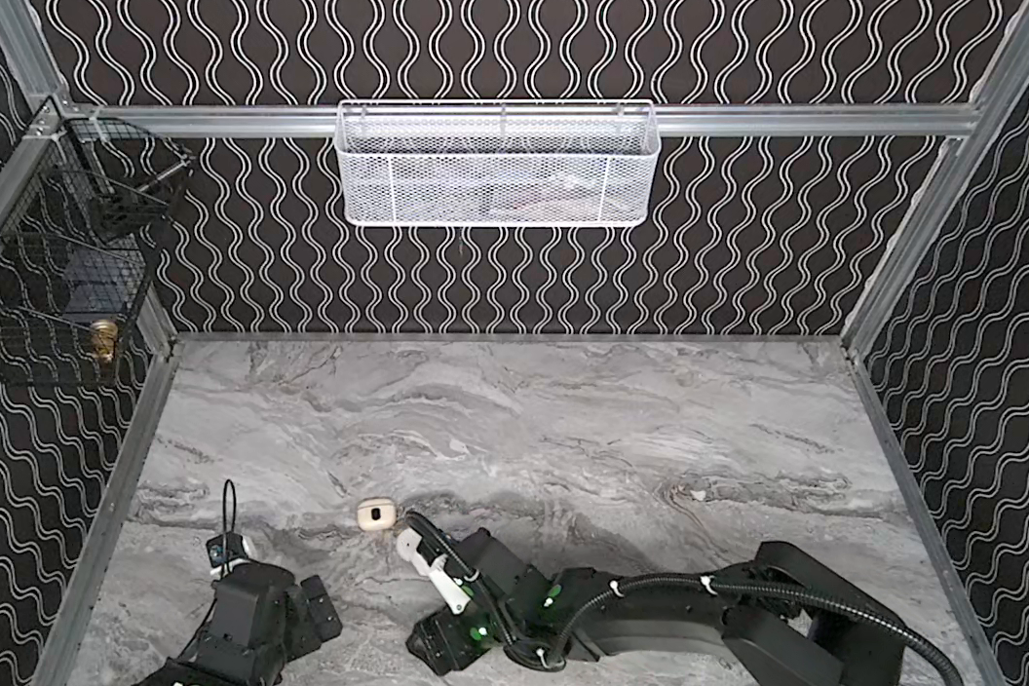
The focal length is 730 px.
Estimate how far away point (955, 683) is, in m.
0.45
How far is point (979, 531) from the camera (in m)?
0.96
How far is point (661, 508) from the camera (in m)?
1.02
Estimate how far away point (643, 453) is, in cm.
108.6
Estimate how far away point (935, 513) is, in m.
1.06
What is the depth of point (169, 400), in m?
1.15
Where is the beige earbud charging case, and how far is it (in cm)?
(373, 515), 99.2 cm
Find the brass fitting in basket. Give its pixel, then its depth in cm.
(104, 330), 83.3 cm
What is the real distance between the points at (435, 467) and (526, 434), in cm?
14.9
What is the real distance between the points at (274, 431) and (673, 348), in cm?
66.5
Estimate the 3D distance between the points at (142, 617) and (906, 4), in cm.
119.2
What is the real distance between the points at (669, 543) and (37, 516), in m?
0.83
